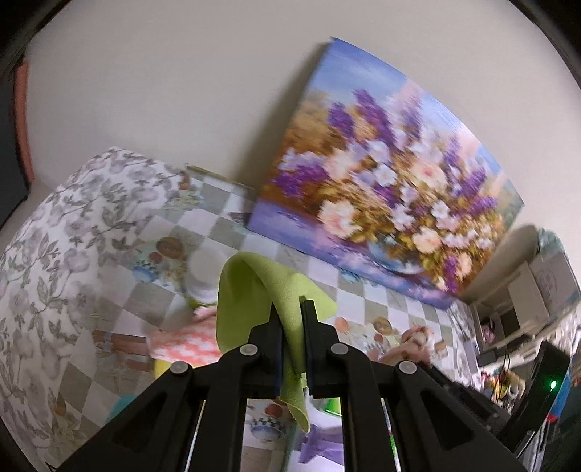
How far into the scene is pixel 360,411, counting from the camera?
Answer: about 0.046 m
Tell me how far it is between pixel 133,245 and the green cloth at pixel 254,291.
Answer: about 0.307 m
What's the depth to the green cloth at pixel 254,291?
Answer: about 0.141 m
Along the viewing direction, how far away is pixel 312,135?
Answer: about 0.332 m
